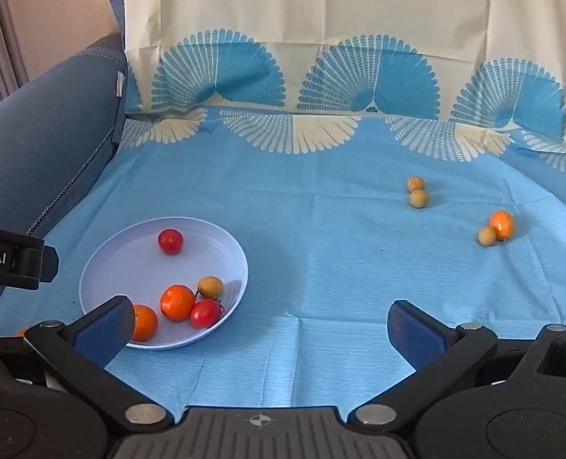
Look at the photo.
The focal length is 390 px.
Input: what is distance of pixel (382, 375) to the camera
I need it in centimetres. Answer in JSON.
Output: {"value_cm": 35.0}
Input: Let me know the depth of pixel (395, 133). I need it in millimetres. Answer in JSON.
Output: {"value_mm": 658}
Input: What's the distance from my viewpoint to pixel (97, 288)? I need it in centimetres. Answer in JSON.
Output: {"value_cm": 41.4}
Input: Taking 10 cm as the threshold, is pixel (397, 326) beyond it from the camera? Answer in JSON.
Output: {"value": true}
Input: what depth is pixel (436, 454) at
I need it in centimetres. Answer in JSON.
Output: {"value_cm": 4.9}
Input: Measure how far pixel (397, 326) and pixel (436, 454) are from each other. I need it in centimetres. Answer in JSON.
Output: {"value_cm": 7.9}
